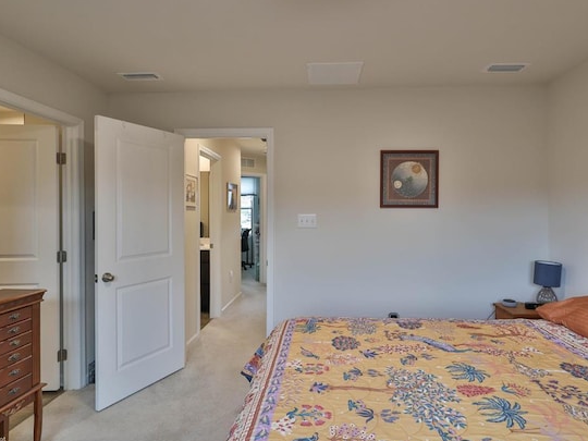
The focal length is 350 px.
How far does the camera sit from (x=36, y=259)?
2580mm

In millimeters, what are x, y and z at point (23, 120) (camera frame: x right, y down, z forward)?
(-2536, -940, 3308)

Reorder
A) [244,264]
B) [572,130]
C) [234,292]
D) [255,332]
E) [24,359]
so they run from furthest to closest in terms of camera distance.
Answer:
[244,264], [234,292], [255,332], [572,130], [24,359]

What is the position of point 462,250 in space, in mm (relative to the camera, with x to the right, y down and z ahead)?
(1466, 265, 2968)

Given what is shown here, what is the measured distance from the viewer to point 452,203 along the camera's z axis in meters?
2.96

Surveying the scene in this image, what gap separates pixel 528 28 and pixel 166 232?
285cm

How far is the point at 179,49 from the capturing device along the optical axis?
2.28 m

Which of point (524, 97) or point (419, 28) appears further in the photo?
point (524, 97)

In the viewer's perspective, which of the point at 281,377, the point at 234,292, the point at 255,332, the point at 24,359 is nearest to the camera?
the point at 281,377

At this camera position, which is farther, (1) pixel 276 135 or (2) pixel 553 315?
(1) pixel 276 135

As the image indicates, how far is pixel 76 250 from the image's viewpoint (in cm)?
266

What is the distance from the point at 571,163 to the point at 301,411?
110 inches

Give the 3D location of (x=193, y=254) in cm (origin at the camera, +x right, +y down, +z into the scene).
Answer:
(-106, 35, 367)

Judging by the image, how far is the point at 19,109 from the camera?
2233mm

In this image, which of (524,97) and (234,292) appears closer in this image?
(524,97)

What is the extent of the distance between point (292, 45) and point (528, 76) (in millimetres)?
1935

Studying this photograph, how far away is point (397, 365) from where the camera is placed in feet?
4.89

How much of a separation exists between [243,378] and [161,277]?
1055mm

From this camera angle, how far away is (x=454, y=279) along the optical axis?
9.77ft

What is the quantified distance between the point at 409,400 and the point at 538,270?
83.9 inches

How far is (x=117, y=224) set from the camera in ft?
8.23

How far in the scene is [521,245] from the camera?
2926 millimetres

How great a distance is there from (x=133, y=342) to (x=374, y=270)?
201 centimetres
